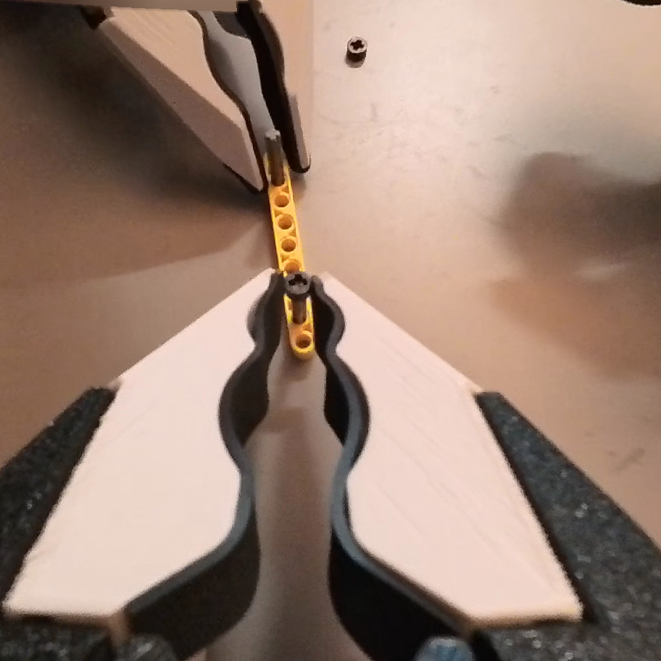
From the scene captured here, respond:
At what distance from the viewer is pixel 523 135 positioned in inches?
8.21

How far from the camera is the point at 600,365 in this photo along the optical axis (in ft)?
0.599

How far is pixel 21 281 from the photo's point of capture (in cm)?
18.7

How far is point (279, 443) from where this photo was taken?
17.2 centimetres

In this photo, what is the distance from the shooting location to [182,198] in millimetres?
198

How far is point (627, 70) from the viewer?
0.218m

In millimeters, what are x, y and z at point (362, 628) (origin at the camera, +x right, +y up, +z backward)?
(4, -40, -78)

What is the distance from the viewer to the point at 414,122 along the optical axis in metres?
0.209

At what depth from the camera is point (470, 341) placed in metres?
0.184

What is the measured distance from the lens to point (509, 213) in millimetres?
199
